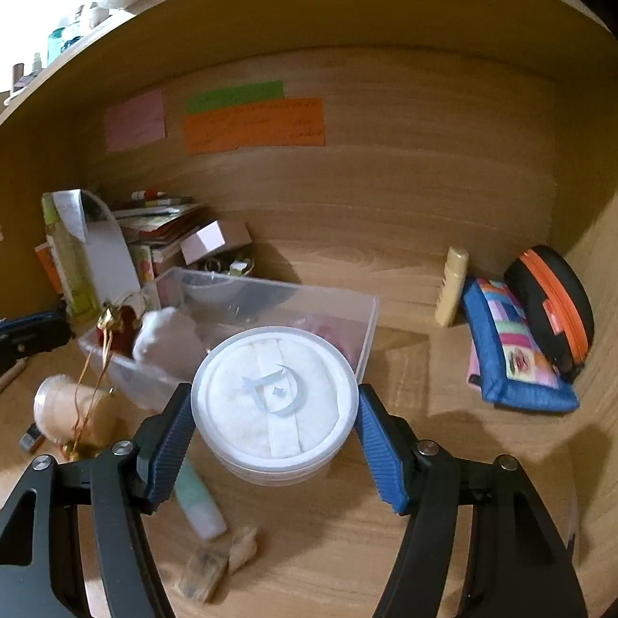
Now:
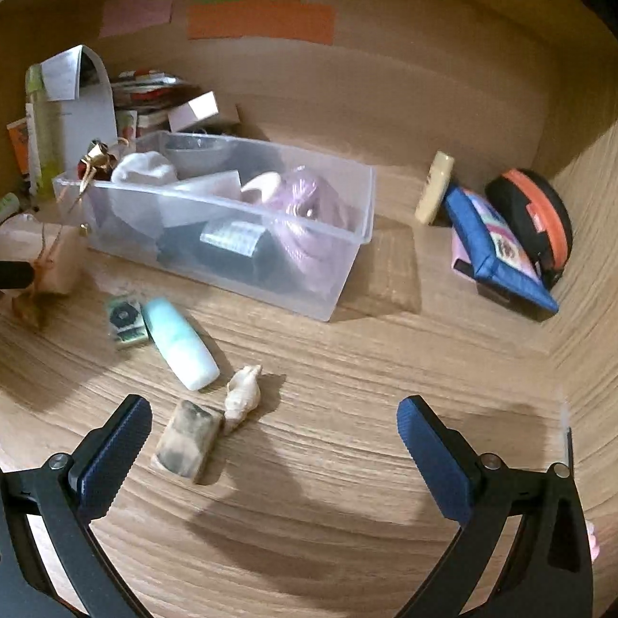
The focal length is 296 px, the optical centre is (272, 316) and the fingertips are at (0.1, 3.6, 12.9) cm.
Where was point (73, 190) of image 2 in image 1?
[97, 359]
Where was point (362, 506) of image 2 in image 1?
out of view
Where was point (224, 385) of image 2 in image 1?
[230, 536]
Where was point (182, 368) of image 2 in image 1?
[197, 524]
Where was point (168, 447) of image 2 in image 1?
[185, 582]
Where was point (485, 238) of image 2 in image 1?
[496, 356]
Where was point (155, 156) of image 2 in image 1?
[173, 314]
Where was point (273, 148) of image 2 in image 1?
[280, 286]
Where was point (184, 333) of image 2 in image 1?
[200, 497]
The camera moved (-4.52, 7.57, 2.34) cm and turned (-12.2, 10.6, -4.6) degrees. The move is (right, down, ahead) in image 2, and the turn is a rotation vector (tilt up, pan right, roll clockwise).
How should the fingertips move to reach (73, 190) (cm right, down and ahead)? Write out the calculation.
In image 1: (97, 359)
Lens distortion: too large to triangulate
Estimated depth: about 18.3 cm
Right of the camera: about -16.1 cm
Down from the camera: about -10.2 cm
From the fingertips = (right, down, depth) - fingertips = (-16.1, -10.2, 18.3) - (0.1, 3.6, 12.9) = (-16.2, -13.8, 5.4) cm
Between the fingers? no
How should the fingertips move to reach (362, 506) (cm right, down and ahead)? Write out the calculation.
In image 1: out of view, so can't triangulate
Estimated depth: about 12.0 cm
Right of the camera: about 4.5 cm
Down from the camera: about 9.5 cm
From the fingertips = (right, down, depth) - fingertips = (4.5, 9.5, 12.0) - (0.1, 3.6, 12.9) = (4.4, 5.9, -0.9) cm
Between the fingers? no
